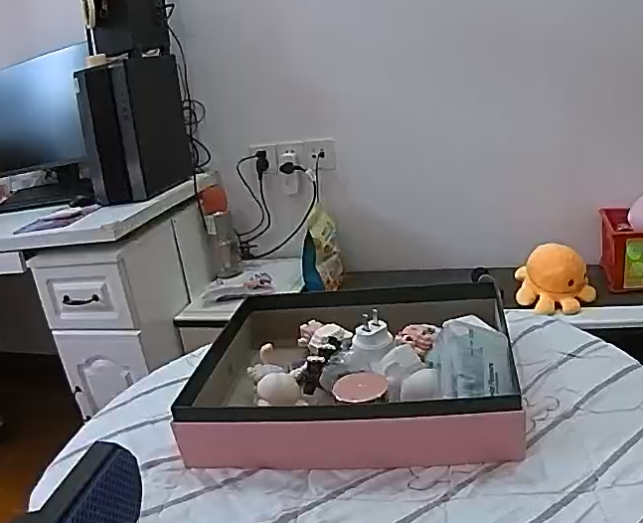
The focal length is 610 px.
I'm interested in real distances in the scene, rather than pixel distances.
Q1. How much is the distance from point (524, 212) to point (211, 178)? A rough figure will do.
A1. 3 ft

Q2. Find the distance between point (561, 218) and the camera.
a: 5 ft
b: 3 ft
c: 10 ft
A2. a: 5 ft

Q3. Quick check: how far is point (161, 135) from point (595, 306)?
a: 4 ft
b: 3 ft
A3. a: 4 ft

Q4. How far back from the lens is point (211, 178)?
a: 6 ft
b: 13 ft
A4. a: 6 ft

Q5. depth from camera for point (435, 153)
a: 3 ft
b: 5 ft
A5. b: 5 ft

